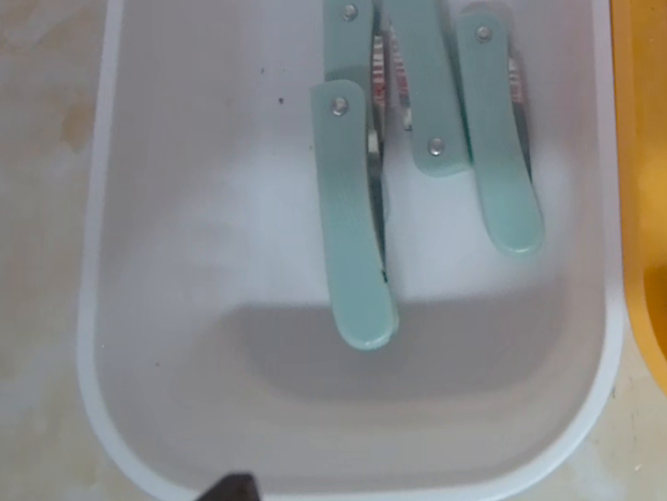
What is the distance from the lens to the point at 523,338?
9.33 inches

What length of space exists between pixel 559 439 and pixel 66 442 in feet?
0.667

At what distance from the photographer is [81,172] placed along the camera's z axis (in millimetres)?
308

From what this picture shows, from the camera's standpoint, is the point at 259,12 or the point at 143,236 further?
the point at 259,12

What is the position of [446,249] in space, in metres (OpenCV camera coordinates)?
(0.045, 0.000, 0.250)

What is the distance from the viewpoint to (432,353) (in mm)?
250

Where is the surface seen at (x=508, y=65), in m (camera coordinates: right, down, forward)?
(0.068, -0.069, 0.237)

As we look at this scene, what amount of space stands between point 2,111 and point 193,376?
150 millimetres

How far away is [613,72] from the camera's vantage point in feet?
0.560

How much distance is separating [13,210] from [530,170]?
8.52 inches

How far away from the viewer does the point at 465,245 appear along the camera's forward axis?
0.812 feet

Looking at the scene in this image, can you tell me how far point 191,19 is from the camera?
25.6 cm

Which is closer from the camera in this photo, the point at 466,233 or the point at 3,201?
the point at 466,233

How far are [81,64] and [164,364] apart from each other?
0.141m

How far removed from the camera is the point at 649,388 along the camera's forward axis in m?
0.222

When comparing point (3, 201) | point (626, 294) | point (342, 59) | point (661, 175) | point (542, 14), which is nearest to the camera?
point (626, 294)

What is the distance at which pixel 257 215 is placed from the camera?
0.911 feet

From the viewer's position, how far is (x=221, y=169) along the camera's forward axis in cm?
27.3

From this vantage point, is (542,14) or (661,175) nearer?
(661,175)

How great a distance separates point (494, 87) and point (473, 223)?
5.2cm

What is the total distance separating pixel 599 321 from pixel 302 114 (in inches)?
6.01

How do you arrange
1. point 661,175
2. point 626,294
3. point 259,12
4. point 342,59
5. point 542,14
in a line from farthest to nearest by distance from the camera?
point 259,12, point 342,59, point 542,14, point 661,175, point 626,294

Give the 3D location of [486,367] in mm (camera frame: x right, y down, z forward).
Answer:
(58, 43, 241)
